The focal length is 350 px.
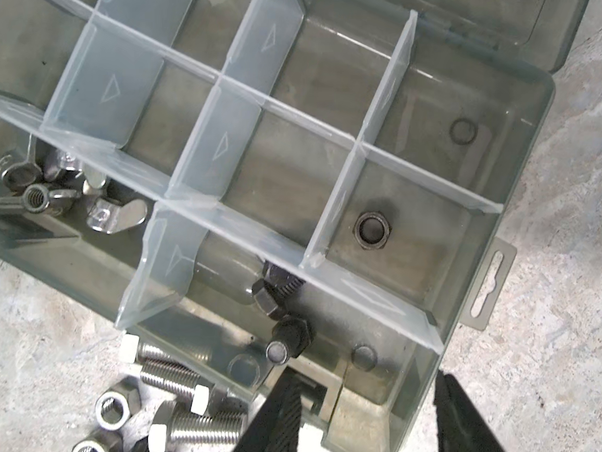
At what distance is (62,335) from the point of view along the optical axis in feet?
0.87

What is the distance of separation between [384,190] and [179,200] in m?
0.11

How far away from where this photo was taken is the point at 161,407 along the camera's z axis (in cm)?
23.3

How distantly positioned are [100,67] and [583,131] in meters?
0.28

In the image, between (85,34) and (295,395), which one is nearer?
(295,395)

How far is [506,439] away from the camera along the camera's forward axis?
0.650ft

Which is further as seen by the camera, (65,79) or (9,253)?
(9,253)

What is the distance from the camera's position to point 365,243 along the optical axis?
0.21 metres

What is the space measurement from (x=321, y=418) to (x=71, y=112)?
19.4 centimetres

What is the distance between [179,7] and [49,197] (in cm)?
13.5

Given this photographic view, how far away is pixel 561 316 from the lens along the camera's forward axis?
18.8 cm

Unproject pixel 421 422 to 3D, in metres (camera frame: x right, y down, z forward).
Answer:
(0.073, 0.109, 0.210)

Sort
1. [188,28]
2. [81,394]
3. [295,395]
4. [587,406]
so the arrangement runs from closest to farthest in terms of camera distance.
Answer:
[295,395]
[587,406]
[188,28]
[81,394]

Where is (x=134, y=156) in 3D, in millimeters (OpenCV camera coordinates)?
(-105, -43, 248)

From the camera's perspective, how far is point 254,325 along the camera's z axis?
0.762ft

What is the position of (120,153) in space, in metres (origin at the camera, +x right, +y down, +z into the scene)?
(-0.110, -0.044, 0.240)

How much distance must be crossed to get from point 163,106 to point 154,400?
0.17 meters

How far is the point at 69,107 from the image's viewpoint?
20.1 cm

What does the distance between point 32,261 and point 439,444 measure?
217 mm

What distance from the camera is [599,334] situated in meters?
0.18

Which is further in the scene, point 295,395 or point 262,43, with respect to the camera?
point 262,43

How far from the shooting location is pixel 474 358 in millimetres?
201

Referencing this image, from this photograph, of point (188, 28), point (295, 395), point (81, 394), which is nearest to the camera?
point (295, 395)
